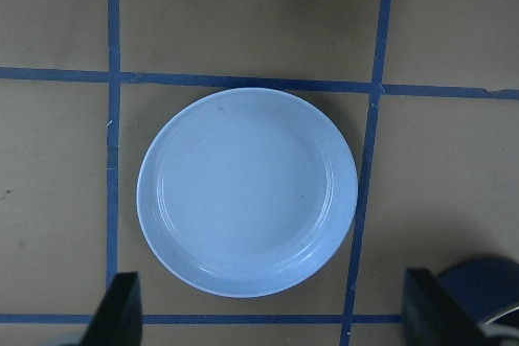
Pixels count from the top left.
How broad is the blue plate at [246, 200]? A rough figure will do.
8 inches.
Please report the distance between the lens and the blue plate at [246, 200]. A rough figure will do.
18 inches.
